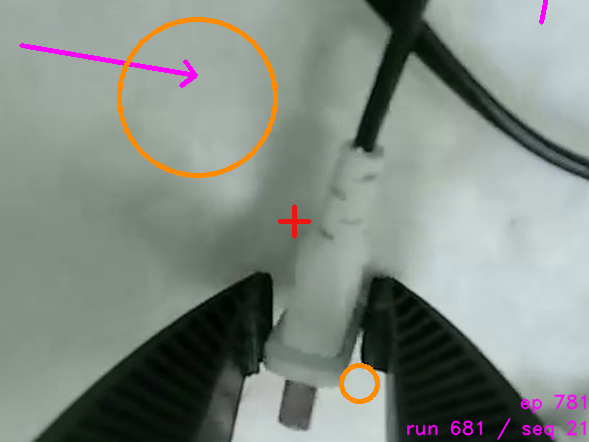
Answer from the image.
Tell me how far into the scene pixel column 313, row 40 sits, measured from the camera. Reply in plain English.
Somewhere near 9.9 centimetres.
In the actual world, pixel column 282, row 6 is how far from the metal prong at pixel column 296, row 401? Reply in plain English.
About 7.1 centimetres apart.
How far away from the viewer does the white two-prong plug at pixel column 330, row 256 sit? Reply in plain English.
The camera is 10.7 centimetres from the white two-prong plug at pixel column 330, row 256.
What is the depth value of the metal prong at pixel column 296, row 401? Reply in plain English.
11.9 centimetres.
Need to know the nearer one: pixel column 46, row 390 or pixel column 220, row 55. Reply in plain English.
Pixel column 220, row 55 sits closer.
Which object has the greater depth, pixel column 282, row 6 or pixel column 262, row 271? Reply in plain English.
Pixel column 262, row 271 is the more distant one.
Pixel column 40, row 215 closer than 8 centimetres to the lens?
no
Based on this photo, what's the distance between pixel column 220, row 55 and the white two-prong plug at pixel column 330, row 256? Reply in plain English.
3.8 centimetres
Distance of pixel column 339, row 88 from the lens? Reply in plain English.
10.2 centimetres.
